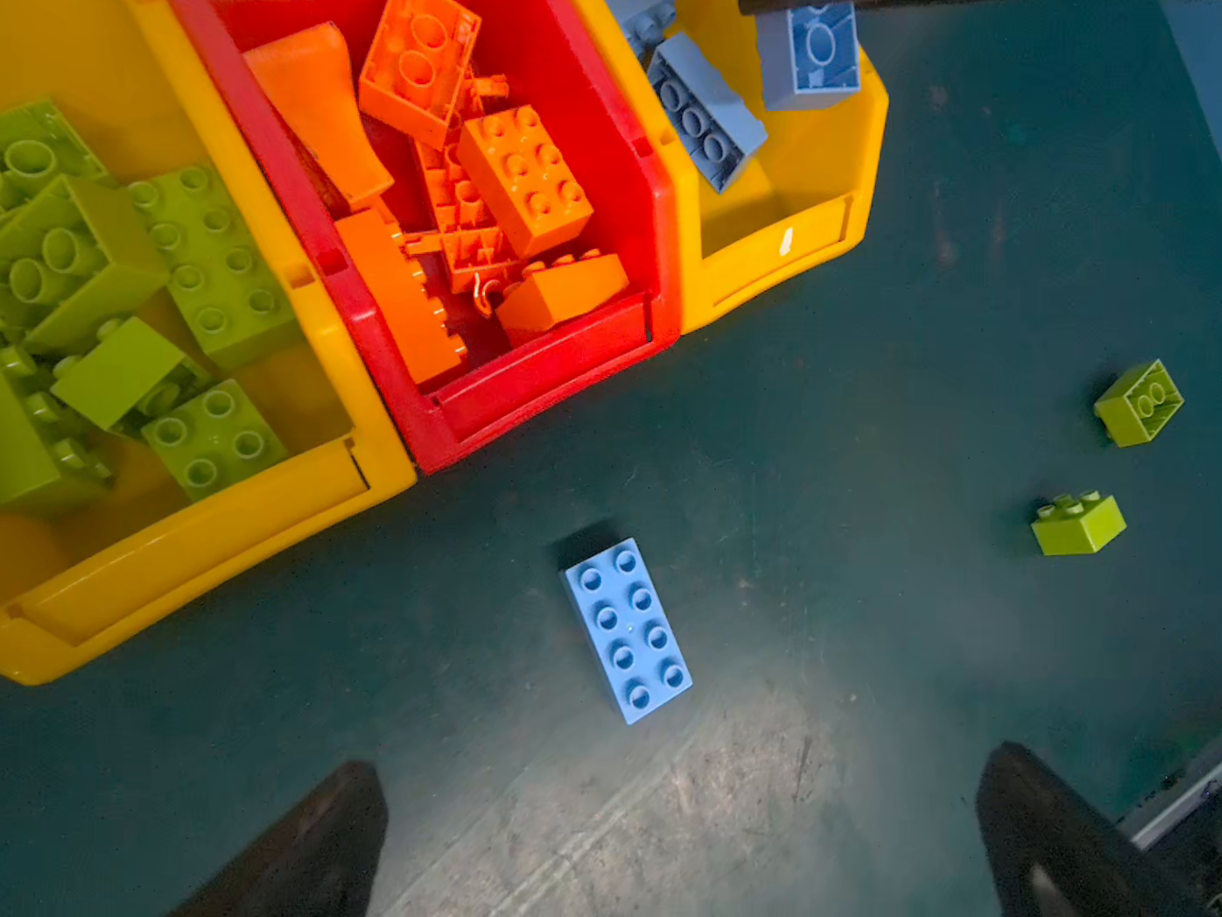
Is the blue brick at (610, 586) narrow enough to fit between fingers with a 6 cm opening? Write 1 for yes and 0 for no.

1

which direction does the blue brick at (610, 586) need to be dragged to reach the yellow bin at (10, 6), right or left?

left

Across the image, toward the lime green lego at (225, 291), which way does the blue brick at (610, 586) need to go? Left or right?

left

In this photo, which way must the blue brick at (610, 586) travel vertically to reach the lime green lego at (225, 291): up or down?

up

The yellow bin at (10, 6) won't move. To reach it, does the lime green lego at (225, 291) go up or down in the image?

up

